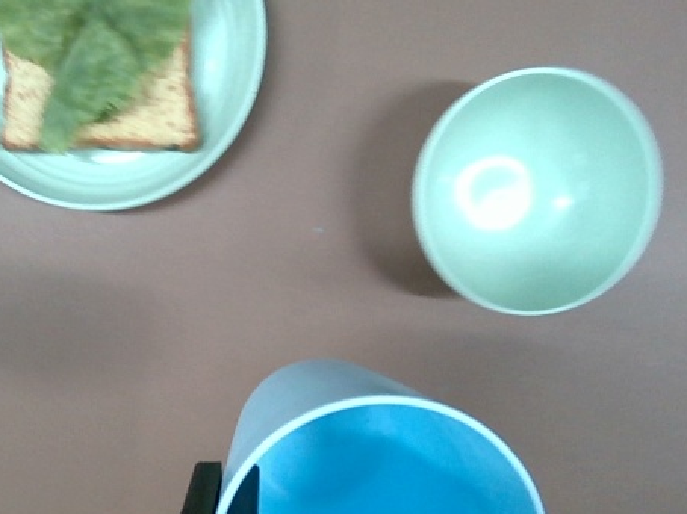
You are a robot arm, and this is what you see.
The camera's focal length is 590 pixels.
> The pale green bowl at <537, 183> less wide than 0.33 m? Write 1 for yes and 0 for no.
1
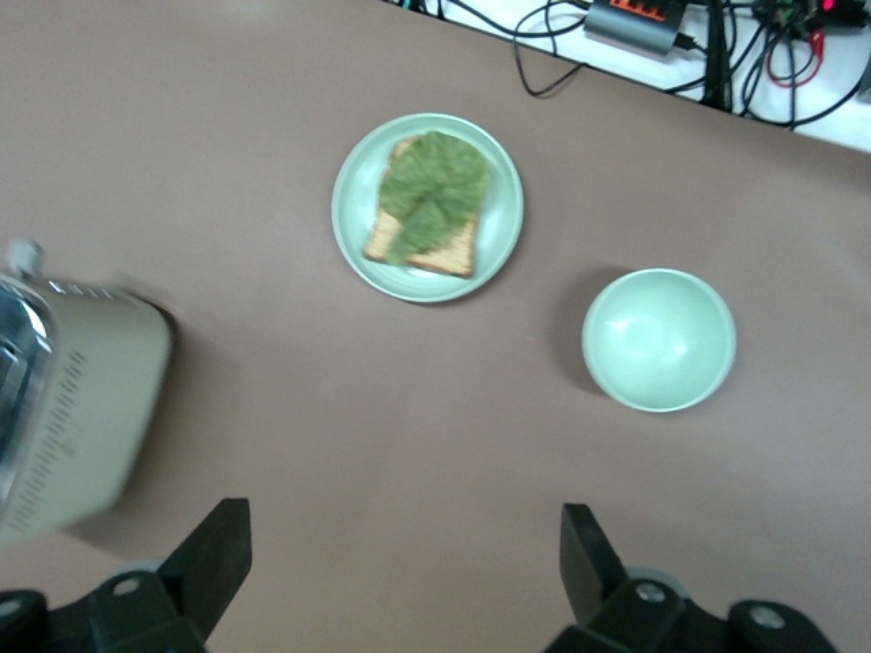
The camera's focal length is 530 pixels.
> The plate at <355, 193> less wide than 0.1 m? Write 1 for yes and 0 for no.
0
